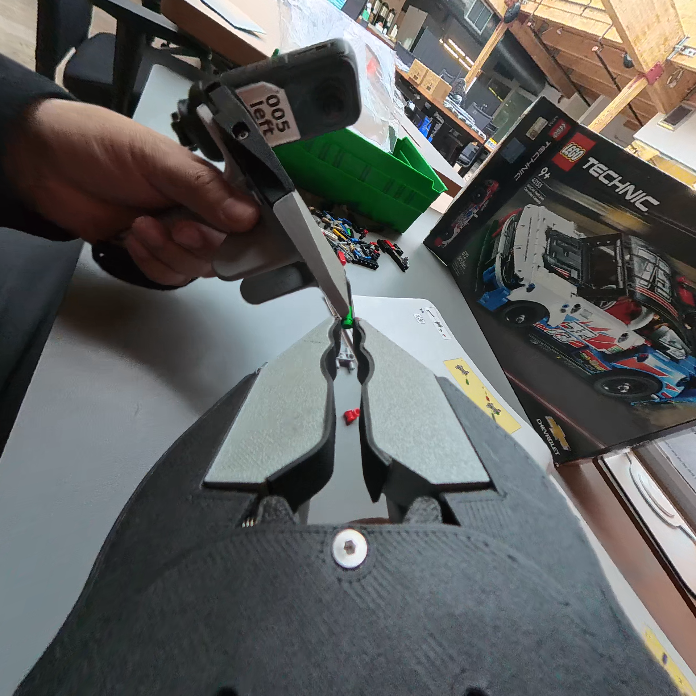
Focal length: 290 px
The spot at pixel (26, 50) is at a depth of 1452 millimetres.
The distance between the lens and the spot at pixel (466, 166) is 3448 millimetres.
The spot at pixel (282, 170) and the spot at pixel (680, 369) sit about 394 millimetres from each other.
